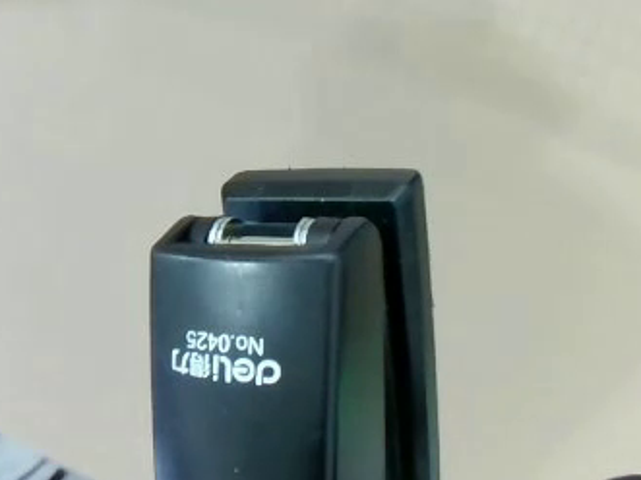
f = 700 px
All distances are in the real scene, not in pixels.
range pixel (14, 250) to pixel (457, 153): 27.6 cm.
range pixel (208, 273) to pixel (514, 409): 34.5 cm.
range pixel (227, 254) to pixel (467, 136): 28.1 cm.
